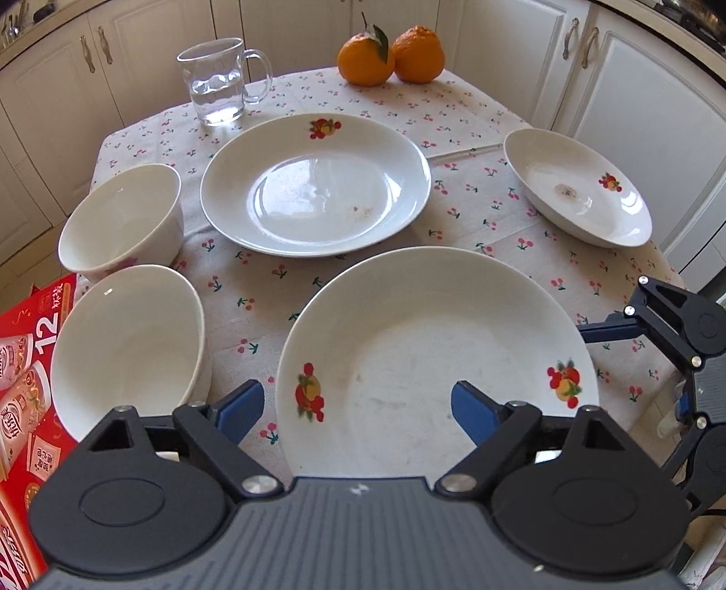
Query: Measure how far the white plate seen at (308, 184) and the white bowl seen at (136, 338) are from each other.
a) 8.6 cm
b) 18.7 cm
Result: b) 18.7 cm
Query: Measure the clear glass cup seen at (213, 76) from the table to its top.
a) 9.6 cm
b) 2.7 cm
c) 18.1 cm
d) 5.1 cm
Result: a) 9.6 cm
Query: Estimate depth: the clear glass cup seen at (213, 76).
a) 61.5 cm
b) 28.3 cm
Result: b) 28.3 cm
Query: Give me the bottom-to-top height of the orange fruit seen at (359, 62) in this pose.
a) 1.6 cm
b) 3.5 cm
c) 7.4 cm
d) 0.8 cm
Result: c) 7.4 cm
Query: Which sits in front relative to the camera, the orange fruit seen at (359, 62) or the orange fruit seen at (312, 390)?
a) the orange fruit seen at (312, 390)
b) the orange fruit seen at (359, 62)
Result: a) the orange fruit seen at (312, 390)
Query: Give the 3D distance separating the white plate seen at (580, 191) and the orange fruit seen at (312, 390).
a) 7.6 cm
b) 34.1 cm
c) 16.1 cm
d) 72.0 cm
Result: b) 34.1 cm
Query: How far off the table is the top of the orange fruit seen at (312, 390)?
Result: 1.8 cm
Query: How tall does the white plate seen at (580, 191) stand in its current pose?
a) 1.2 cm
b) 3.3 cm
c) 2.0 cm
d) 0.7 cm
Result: b) 3.3 cm
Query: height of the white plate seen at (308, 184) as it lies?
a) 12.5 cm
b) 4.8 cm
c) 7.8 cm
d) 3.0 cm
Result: d) 3.0 cm
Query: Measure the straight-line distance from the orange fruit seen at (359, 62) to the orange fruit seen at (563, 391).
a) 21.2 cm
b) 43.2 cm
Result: b) 43.2 cm
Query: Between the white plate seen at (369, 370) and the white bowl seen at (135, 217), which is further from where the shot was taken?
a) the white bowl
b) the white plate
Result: a) the white bowl
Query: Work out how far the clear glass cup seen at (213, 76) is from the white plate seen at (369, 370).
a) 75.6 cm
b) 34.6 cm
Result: b) 34.6 cm
